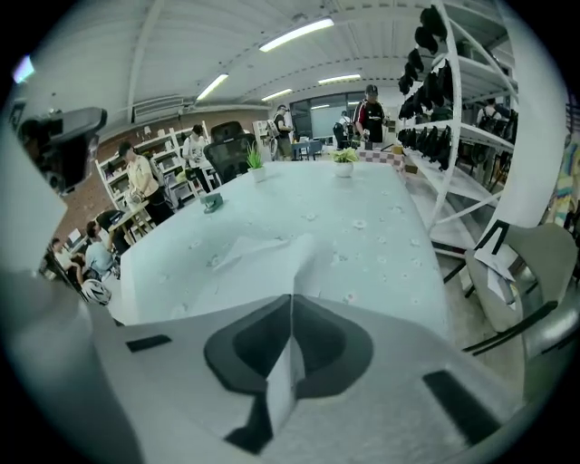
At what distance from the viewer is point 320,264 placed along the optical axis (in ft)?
0.48

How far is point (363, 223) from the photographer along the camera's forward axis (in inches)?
7.61

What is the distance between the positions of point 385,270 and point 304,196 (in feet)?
0.73

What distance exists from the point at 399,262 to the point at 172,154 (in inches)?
181.48

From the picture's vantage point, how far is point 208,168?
2.14m

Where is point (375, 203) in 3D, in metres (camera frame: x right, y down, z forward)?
(0.159, -0.046, 0.233)

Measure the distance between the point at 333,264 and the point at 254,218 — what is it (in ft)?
0.55

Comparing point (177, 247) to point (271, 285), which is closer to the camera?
point (271, 285)

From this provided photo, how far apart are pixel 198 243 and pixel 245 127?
592.0cm

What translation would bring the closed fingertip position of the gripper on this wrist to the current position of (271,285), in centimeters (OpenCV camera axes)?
(-1.2, 0.2, 1.7)

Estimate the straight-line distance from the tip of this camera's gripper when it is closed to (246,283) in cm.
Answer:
4.5

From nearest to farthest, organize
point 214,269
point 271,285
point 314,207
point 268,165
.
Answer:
point 271,285 → point 214,269 → point 314,207 → point 268,165

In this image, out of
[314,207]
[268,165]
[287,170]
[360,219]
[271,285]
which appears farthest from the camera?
[268,165]

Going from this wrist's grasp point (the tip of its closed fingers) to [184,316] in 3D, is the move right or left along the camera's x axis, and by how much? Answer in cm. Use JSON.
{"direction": "left", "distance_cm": 12.0}

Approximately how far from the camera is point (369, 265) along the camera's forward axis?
0.439 ft

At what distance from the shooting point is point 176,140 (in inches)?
102.61

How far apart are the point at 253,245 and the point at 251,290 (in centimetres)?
7.9

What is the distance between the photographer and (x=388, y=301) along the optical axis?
10.0 cm

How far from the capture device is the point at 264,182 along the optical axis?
1.452ft

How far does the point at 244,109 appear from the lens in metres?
4.11

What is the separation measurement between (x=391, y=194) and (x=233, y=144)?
53.93 inches

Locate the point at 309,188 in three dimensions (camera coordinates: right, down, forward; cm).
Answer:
(4.5, -10.1, 33.7)

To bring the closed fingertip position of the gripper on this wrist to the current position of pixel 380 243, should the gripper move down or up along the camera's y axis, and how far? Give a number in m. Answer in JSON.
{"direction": "up", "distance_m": 0.033}

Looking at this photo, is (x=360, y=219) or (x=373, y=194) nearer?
(x=360, y=219)

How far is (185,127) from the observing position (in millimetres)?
2841

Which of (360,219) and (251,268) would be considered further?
(360,219)

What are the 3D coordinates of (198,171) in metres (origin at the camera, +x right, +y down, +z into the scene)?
(-1.816, -1.087, 2.231)
